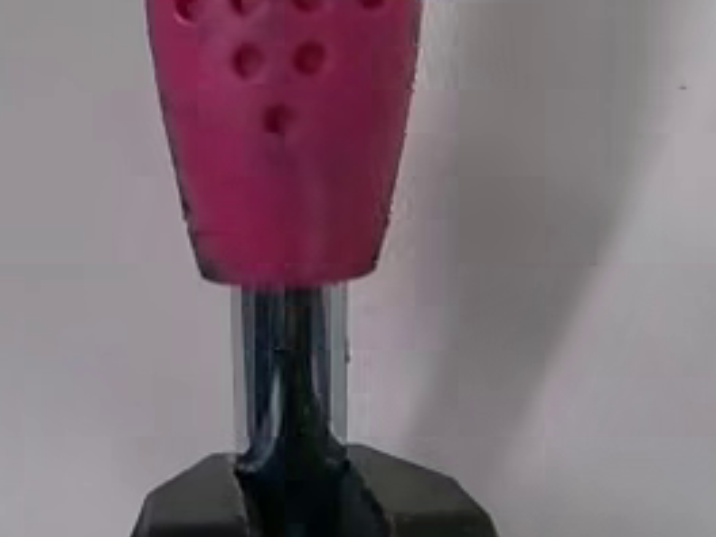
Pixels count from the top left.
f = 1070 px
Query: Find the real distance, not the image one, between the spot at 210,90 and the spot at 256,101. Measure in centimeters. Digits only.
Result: 0.3
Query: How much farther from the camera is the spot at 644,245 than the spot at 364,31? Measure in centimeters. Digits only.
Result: 4.3
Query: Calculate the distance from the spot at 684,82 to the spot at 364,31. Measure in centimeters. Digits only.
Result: 5.7
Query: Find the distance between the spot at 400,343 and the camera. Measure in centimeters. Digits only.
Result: 11.8
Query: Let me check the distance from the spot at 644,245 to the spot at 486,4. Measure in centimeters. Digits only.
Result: 3.2
